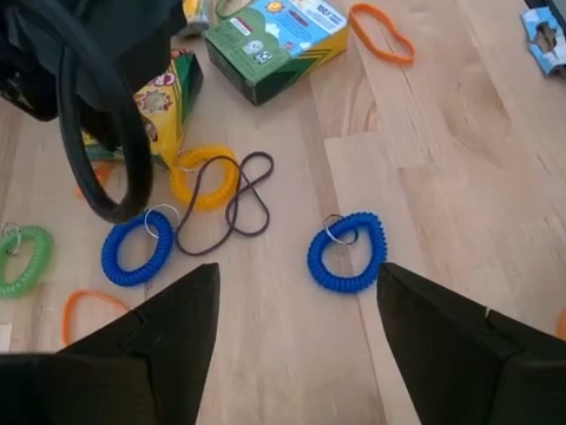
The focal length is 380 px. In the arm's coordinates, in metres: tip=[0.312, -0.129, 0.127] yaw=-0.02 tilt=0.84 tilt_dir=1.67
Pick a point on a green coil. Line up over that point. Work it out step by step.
Green coil: pixel (7, 289)
Spot straight below the gripper: (314, 351)
Gap right in the picture ≈ -0.207 m
Gap up in the picture ≈ 0.044 m
Picture right, in the arm's axes = (cos(yaw), sin(yaw)) = (cos(-0.02), sin(-0.02)) = (1.000, -0.020)
Picture up, in the arm's axes = (-sin(yaw), cos(yaw)) = (0.020, 1.000)
Move = gap right × picture right + gap up × picture up = -0.207 × (1.000, -0.020) + 0.044 × (0.020, 1.000) = (-0.206, 0.048) m
New position = tip + move = (0.312, -0.129) + (-0.206, 0.048) = (0.106, -0.081) m
Length of the move = √((-0.206)² + 0.048²) = 0.212 m
Lined up before the move (within 0.02 m)? 0.212 ≥ 0.02, so no
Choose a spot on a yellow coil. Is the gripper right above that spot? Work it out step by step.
Yellow coil: pixel (193, 157)
Spot straight below the gripper: (314, 351)
Gap right in the picture ≈ -0.082 m
Gap up in the picture ≈ 0.141 m
Picture right, in the arm's axes = (cos(yaw), sin(yaw)) = (cos(-0.02), sin(-0.02)) = (1.000, -0.020)
Picture up, in the arm's axes = (-sin(yaw), cos(yaw)) = (0.020, 1.000)
Move = gap right × picture right + gap up × picture up = -0.082 × (1.000, -0.020) + 0.141 × (0.020, 1.000) = (-0.079, 0.143) m
New position = tip + move = (0.312, -0.129) + (-0.079, 0.143) = (0.233, 0.014) m
Length of the move = √((-0.079)² + 0.143²) = 0.163 m
Lined up (within 0.02 m)? 0.163 ≥ 0.02, so no
